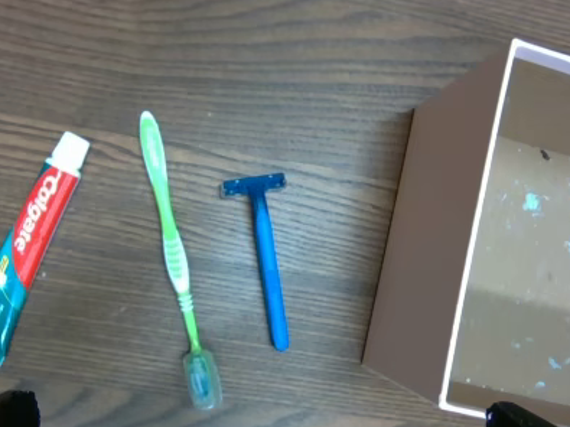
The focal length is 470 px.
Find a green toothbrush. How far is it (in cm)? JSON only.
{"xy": [201, 368], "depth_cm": 28.1}
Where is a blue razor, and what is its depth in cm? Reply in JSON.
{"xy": [251, 186], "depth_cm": 29.9}
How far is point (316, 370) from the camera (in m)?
0.312
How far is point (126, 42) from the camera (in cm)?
30.2
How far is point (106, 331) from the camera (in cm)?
29.3
